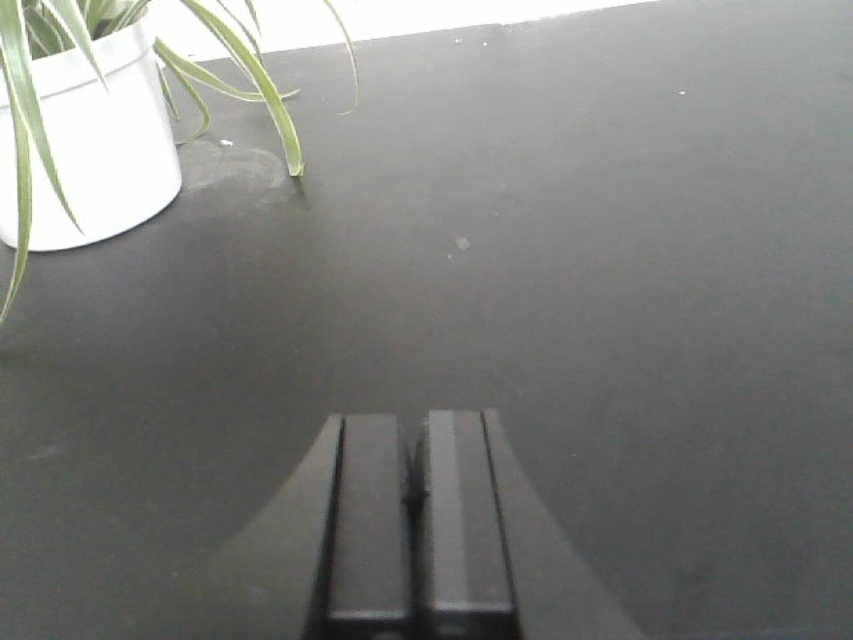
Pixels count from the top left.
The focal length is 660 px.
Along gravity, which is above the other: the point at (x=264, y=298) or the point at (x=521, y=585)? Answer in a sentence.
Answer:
Of the point at (x=264, y=298) and the point at (x=521, y=585), the point at (x=521, y=585) is higher.
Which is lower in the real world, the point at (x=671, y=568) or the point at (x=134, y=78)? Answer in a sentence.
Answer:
Of the point at (x=671, y=568) and the point at (x=134, y=78), the point at (x=671, y=568) is lower.
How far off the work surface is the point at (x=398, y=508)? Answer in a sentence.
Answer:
The point at (x=398, y=508) is 142 mm above the work surface.
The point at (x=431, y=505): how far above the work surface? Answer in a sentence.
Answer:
The point at (x=431, y=505) is 144 mm above the work surface.
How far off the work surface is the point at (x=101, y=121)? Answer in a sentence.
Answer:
Measured up from the work surface, the point at (x=101, y=121) is at 84 mm.
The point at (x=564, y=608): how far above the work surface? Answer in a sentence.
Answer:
Measured up from the work surface, the point at (x=564, y=608) is at 152 mm.
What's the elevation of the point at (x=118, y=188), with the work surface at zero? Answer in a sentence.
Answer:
Relative to the work surface, the height of the point at (x=118, y=188) is 36 mm.
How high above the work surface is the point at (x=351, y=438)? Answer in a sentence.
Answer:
The point at (x=351, y=438) is 140 mm above the work surface.
